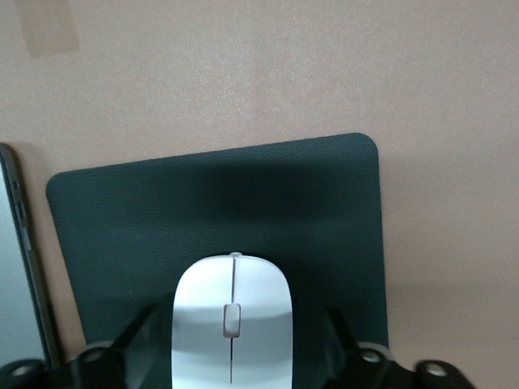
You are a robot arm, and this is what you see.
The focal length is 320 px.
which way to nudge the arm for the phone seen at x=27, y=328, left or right Left.
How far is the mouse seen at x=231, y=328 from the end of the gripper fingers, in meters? 0.020m.
